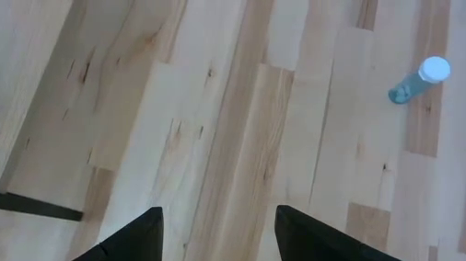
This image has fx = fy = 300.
Question: Could you work out how far sideways the hand has to go to line up with the small bottle at <433, 73>?
Answer: 234mm right.

Question: how far forward along the gripper's pointing direction is the small bottle at <433, 73> relative to the finger tips
Answer: 219mm.

Question: wrist cam: the small bottle at <433, 73> above or below the jaws' center line, how far
Answer: 44mm up.

